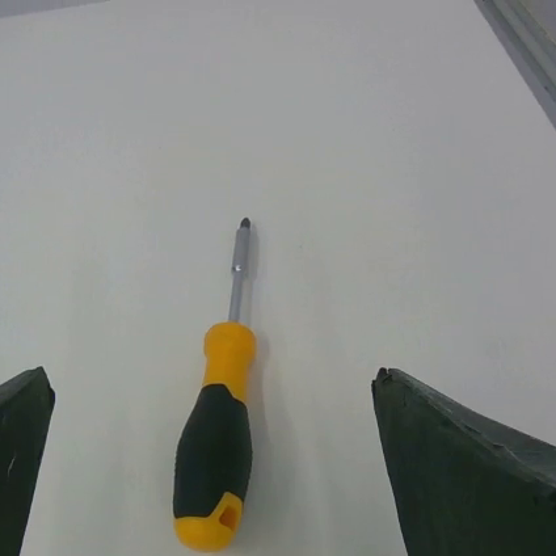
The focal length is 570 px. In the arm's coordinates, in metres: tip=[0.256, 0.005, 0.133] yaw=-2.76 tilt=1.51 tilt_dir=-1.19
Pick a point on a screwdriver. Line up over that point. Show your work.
Screwdriver: pixel (214, 445)
Spot straight below the gripper: (246, 507)
Offset right in the picture: about -0.012 m
Offset up in the picture: about 0.023 m
Picture right, in the arm's axes = (cos(yaw), sin(yaw)) = (cos(-2.76), sin(-2.76)) = (-0.928, -0.372)
Picture up, in the arm's axes = (-sin(yaw), cos(yaw)) = (0.372, -0.928)
Move = offset right * picture right + offset up * picture up = -0.012 * (-0.928, -0.372) + 0.023 * (0.372, -0.928) = (0.020, -0.017) m
Goal = tip + move = (0.256, 0.005) + (0.020, -0.017) = (0.276, -0.012) m
Distance to move = sqrt(0.020^2 + (-0.017)^2) = 0.026 m
Already lined up (within 0.02 m)? 0.026 >= 0.02, so no
